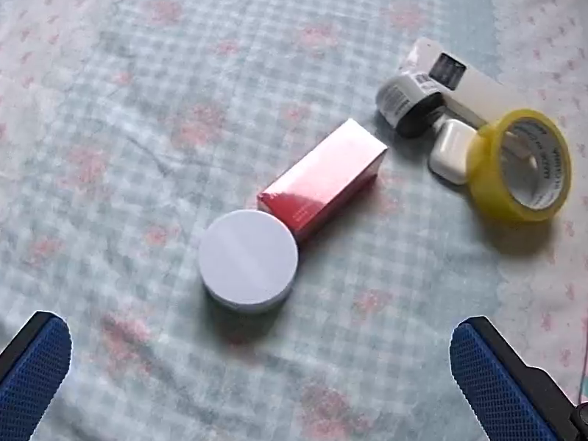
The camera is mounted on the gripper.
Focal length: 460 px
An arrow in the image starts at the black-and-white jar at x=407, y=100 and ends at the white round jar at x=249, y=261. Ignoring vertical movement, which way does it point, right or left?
left

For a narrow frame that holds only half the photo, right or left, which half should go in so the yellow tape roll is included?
right

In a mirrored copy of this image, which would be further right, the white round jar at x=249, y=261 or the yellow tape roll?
the white round jar

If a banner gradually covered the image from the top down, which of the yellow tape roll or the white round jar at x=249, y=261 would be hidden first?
the yellow tape roll

